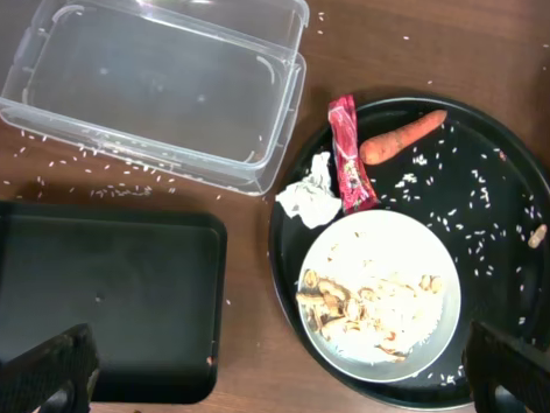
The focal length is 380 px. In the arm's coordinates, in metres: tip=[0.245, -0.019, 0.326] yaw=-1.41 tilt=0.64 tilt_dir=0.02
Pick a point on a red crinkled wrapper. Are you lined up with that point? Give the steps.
Red crinkled wrapper: pixel (357, 191)
Going straight down, the gripper lands at: (251, 290)
Error right in the image ≈ 0.119 m
Error up in the image ≈ 0.112 m
Image right, in the arm's axes = (cos(yaw), sin(yaw)) = (cos(-1.41), sin(-1.41)) = (0.160, -0.987)
Image up, in the arm's axes = (-sin(yaw), cos(yaw)) = (0.987, 0.160)
Move = error right × image right + error up × image up = 0.119 × (0.160, -0.987) + 0.112 × (0.987, 0.160) = (0.130, -0.100) m
Goal = tip + move = (0.245, -0.019) + (0.130, -0.100) = (0.375, -0.119) m
Length of the move = √(0.130² + (-0.100)²) = 0.164 m
Lined up (within 0.02 m)? 0.164 ≥ 0.02, so no
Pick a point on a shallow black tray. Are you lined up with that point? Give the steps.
Shallow black tray: pixel (54, 267)
Going straight down, the gripper lands at: (251, 290)
Error right in the image ≈ -0.213 m
Error up in the image ≈ 0.022 m
Image right, in the arm's axes = (cos(yaw), sin(yaw)) = (cos(-1.41), sin(-1.41)) = (0.160, -0.987)
Image up, in the arm's axes = (-sin(yaw), cos(yaw)) = (0.987, 0.160)
Move = error right × image right + error up × image up = -0.213 × (0.160, -0.987) + 0.022 × (0.987, 0.160) = (-0.012, 0.214) m
Goal = tip + move = (0.245, -0.019) + (-0.012, 0.214) = (0.233, 0.195) m
Length of the move = √((-0.012)² + 0.214²) = 0.214 m
Lined up (within 0.02 m)? 0.214 ≥ 0.02, so no
